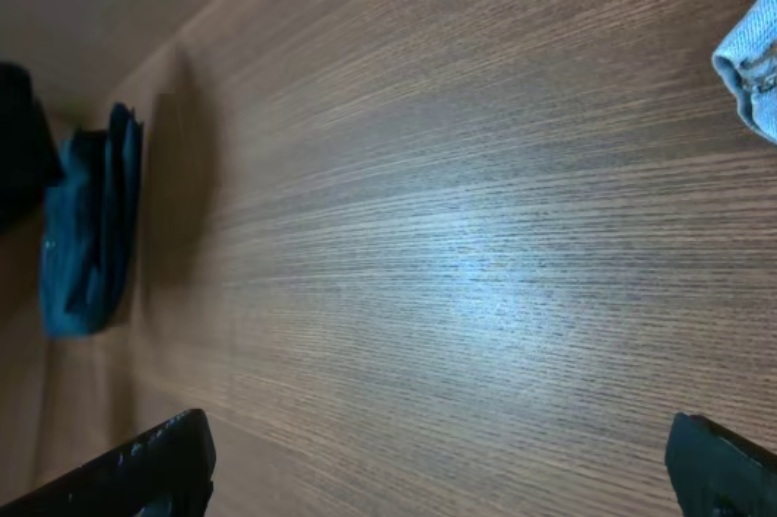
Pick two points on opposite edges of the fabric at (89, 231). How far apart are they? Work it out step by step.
Real span ≈ 23.4 cm
Opposite edges: (81, 335), (97, 132)
Span in the image = √((97 − 81)² + (335 − 132)²) = 204 px
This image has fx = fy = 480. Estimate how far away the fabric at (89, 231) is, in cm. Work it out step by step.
Depth = focal length × real span / span in the image = 480 × 23.4 / 204 = 55.1 cm
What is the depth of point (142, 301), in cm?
49.5
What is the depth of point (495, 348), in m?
0.204
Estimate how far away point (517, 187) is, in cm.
20.5
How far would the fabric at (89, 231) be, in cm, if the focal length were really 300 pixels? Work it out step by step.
Depth = focal length × real span / span in the image = 300 × 23.4 / 204 = 34.4 cm
